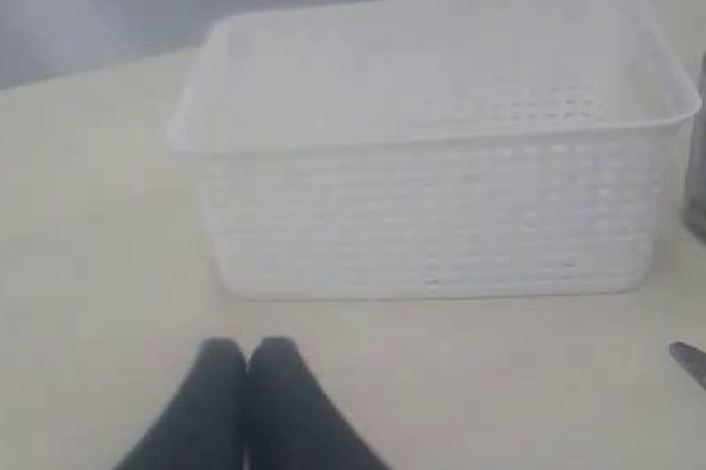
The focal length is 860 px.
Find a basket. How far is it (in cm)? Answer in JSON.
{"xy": [461, 142], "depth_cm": 34.0}
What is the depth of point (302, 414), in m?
0.091
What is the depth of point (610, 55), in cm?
43.6
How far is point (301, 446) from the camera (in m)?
0.085
